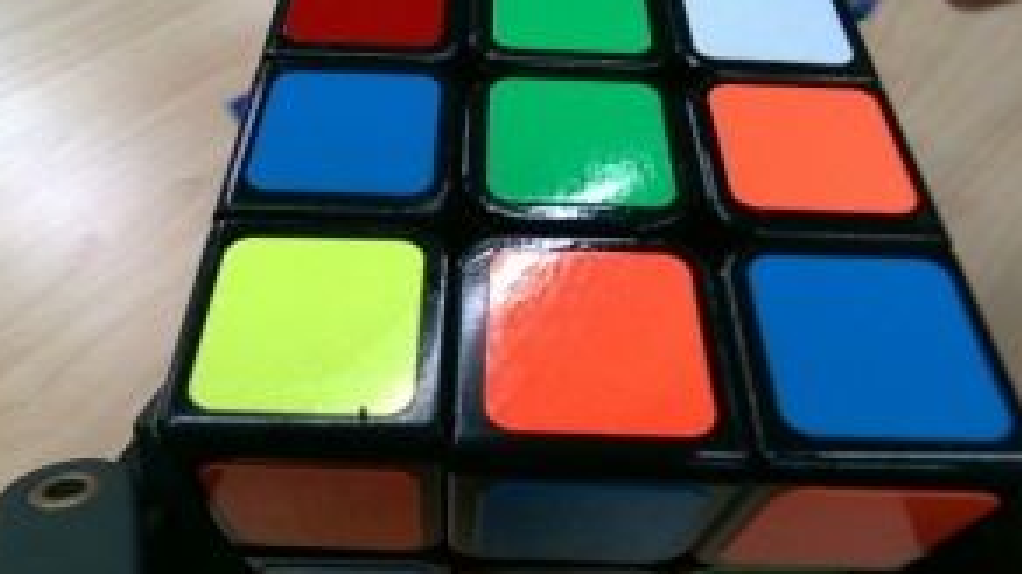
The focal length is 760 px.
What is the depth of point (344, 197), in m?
0.068
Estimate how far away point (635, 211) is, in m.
0.068
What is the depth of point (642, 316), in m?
0.062
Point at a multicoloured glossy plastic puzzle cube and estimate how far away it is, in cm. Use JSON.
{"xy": [589, 397], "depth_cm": 5.8}
